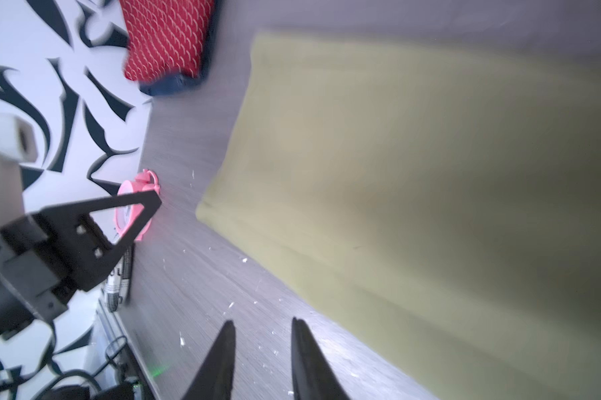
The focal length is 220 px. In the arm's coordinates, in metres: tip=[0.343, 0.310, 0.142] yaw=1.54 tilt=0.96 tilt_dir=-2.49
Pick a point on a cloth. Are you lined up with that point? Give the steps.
Cloth: pixel (404, 185)
Going straight down, the gripper lands at: (364, 293)
Offset right in the image ≈ 0.038 m
Offset up in the image ≈ 0.078 m
Image right, in the arm's axes = (cos(yaw), sin(yaw)) = (cos(1.54), sin(1.54)) = (0.031, 1.000)
Image up, in the arm's axes = (-sin(yaw), cos(yaw)) = (-1.000, 0.031)
Move = offset right · image right + offset up · image up = 0.038 · (0.031, 1.000) + 0.078 · (-1.000, 0.031) = (-0.077, 0.040) m
Goal = tip + move = (0.343, 0.310) + (-0.077, 0.040) = (0.266, 0.350) m
Distance to move = √((-0.077)² + 0.040²) = 0.087 m
Lined up (within 0.02 m)? 0.087 ≥ 0.02, so no
